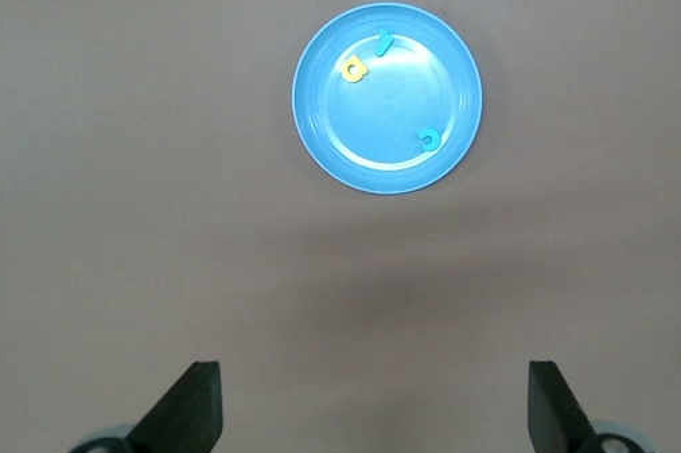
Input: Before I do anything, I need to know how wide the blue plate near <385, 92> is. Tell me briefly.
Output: Probably around 0.196 metres.
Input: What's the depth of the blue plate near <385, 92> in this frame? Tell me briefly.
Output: Close to 0.557 metres.
